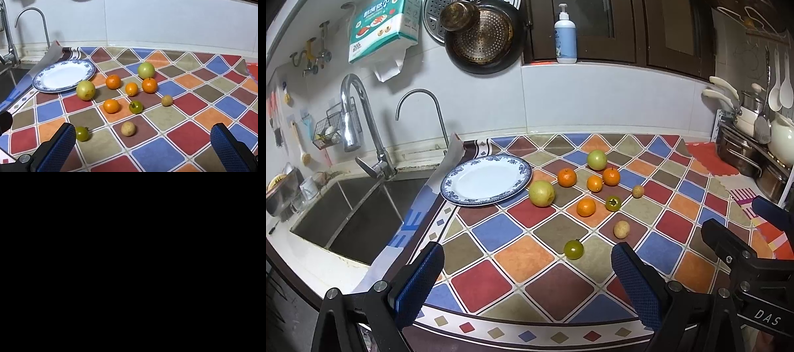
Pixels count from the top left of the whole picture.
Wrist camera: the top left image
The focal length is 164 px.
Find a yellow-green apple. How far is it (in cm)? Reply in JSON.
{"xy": [86, 90], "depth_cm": 37.3}
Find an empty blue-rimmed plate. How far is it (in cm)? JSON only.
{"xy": [64, 75], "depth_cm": 50.4}
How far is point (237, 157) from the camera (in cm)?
6.8
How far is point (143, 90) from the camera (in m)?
0.424
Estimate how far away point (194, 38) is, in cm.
57.1
